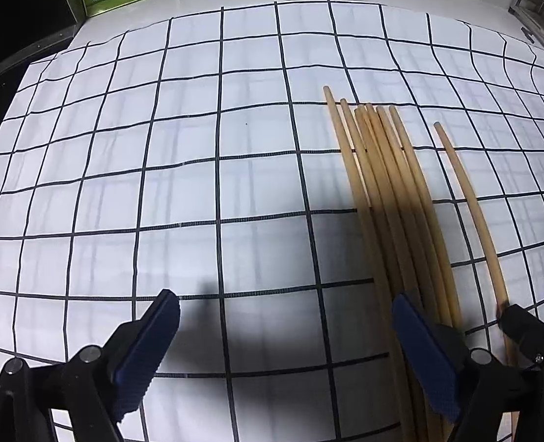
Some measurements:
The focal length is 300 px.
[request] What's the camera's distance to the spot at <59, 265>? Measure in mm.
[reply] Roughly 146 mm.
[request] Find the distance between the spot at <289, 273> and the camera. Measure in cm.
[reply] Roughly 14.4 cm.
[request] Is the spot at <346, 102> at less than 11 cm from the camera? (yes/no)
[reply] No.
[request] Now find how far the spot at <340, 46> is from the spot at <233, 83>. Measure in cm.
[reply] Roughly 9.3 cm.
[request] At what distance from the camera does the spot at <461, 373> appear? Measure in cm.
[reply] Roughly 6.3 cm.
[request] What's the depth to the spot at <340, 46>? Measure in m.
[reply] Roughly 0.207 m.
